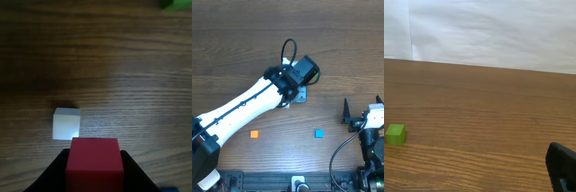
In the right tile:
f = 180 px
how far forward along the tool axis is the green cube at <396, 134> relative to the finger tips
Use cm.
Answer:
about 16.3 centimeters
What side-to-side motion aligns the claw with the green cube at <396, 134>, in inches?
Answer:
4.5 inches left
